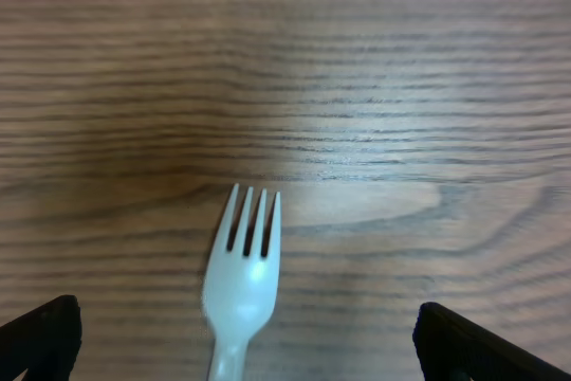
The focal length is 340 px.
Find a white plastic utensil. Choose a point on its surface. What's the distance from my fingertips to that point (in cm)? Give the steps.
Where the fingertips would meet: pixel (246, 313), depth ≈ 9.5 cm
White plastic utensil: pixel (242, 276), depth ≈ 12.2 cm
Forward = object depth - fingertip depth = 12.2 - 9.5 = 2.7 cm
Right of the fingertips ≈ -0.2 cm
Down from the fingertips ≈ -0.4 cm
Distance = √(forward² + right² + down²) = √(2.7² + (-0.2)² + (-0.4)²) = 2.7 cm
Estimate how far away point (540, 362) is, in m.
0.063
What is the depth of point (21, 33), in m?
0.131
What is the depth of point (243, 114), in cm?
12.9
